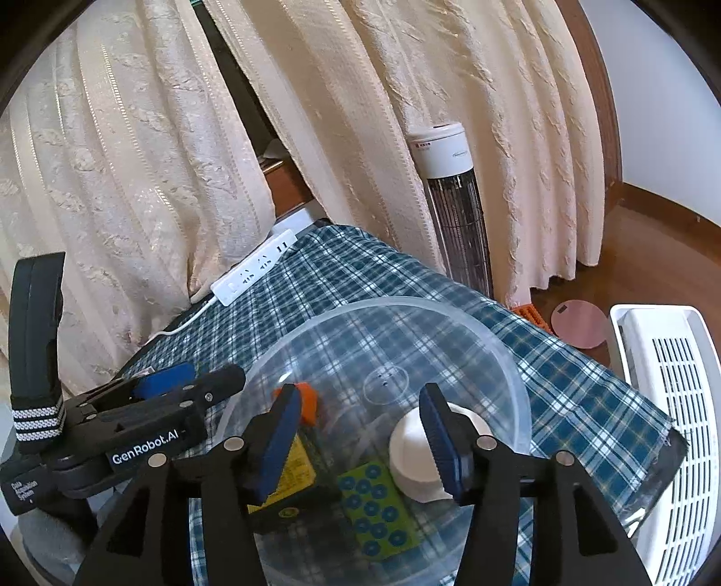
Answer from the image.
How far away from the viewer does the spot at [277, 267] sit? Along the camera's viewing axis, the spot at [277, 267] is 48 centimeters out.
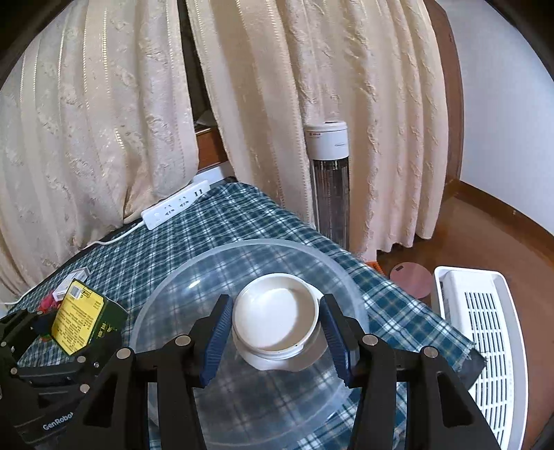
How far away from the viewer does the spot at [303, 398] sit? Along the camera's viewing axis, the spot at [303, 398] is 13 centimeters out.
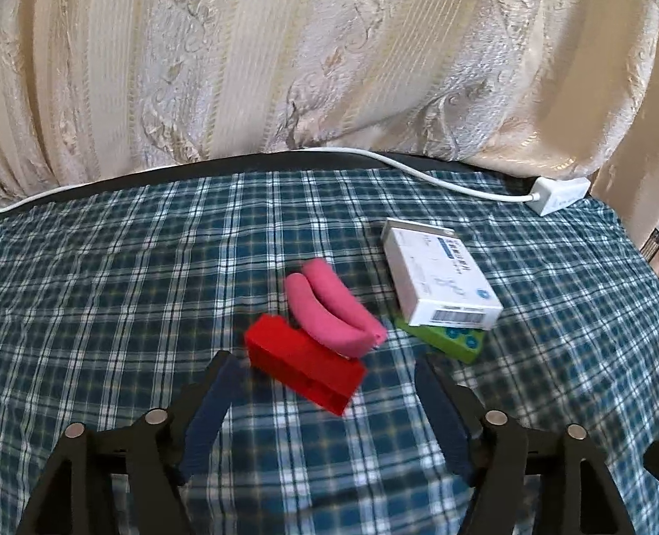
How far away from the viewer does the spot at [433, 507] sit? Along the camera's viewing axis, the spot at [433, 507] is 12 centimeters out.
